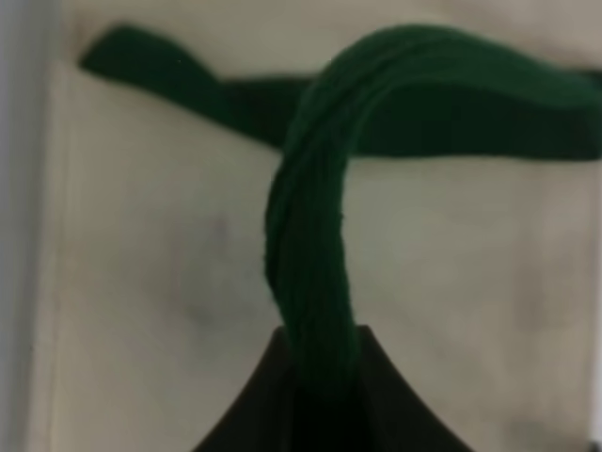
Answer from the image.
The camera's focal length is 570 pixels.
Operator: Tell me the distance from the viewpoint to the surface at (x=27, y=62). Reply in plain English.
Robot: About 25.3 centimeters from the camera.
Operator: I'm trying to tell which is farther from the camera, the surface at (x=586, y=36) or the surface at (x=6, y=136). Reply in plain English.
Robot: The surface at (x=586, y=36) is further.
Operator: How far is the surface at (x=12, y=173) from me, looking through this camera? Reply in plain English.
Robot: Roughly 25.3 centimeters.
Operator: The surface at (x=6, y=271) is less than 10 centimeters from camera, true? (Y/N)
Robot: N
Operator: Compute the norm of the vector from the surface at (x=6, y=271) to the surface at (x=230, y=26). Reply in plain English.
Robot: Roughly 14.8 centimeters.
